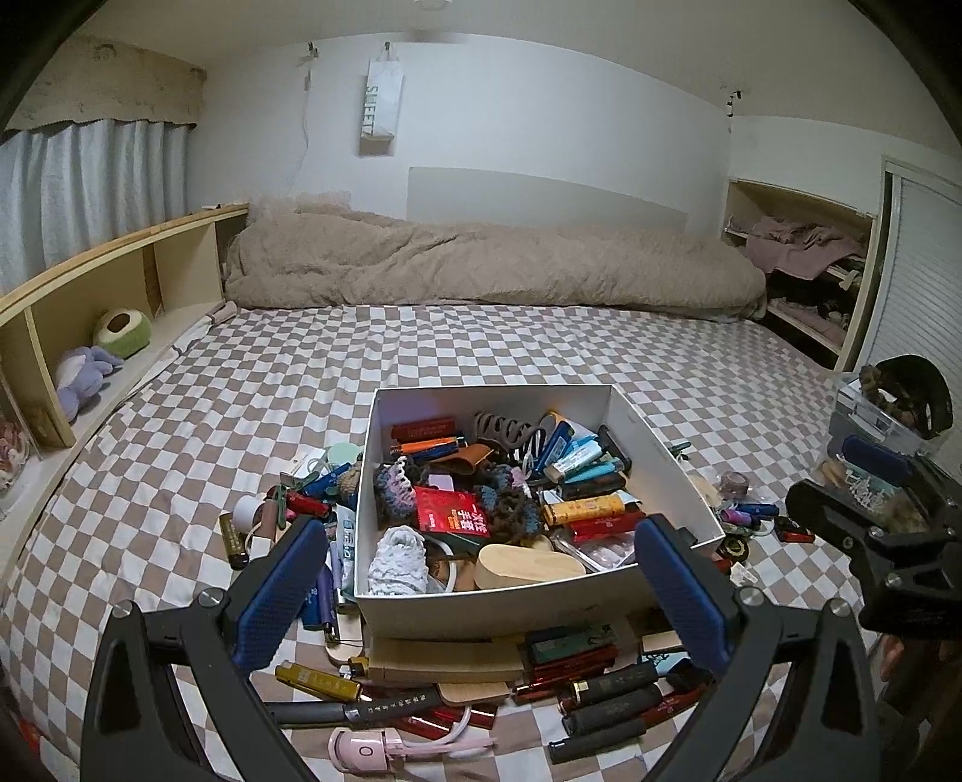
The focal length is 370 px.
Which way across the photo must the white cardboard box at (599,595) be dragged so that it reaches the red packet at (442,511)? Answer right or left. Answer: left
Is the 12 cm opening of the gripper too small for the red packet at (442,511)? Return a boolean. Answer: false
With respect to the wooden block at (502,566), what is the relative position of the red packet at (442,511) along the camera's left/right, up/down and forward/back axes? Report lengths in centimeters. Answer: 5.1 cm to the left, 3.0 cm up, 5.4 cm forward
